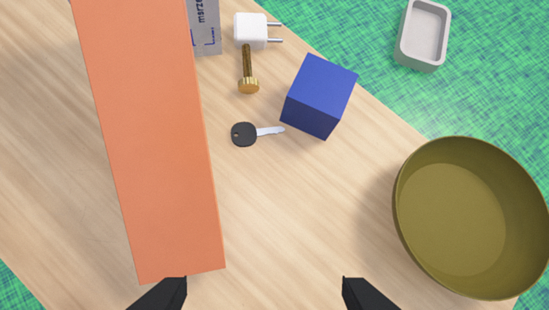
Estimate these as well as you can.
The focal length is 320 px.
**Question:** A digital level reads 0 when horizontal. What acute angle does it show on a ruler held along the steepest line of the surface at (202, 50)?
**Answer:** 90°.

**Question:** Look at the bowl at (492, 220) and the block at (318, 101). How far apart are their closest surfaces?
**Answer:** 6cm.

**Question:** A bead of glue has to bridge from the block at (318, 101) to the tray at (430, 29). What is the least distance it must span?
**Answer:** 8cm.

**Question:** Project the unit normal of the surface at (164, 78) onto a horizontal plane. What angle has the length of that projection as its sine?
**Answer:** 33°.

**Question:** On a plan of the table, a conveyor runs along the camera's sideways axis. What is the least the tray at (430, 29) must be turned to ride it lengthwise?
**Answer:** 73°.

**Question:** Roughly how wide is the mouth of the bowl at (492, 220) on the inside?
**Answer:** 12cm.

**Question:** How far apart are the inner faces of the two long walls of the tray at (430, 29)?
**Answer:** 4cm.

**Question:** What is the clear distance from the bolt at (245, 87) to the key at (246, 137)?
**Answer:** 3cm.

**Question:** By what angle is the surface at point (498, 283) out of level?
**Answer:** 54°.

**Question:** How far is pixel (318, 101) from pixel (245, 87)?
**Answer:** 7cm.

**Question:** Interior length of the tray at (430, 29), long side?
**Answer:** 7cm.

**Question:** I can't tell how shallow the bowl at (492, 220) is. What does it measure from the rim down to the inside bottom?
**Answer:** 3cm.

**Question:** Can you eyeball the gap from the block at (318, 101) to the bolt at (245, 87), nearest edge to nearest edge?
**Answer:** 3cm.

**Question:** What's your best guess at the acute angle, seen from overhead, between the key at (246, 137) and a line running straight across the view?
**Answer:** 10°.

